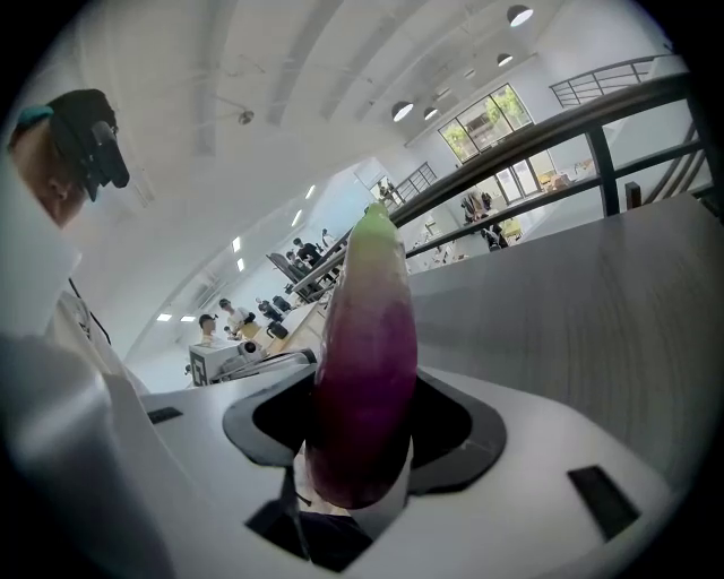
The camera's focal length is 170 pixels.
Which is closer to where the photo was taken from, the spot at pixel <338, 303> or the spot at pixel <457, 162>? spot at pixel <338, 303>
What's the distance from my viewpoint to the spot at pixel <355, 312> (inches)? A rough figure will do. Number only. 3
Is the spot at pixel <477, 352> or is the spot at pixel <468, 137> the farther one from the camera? spot at pixel <468, 137>
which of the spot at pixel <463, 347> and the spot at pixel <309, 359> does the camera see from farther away spot at pixel <463, 347>
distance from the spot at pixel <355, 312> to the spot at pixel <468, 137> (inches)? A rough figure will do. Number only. 317
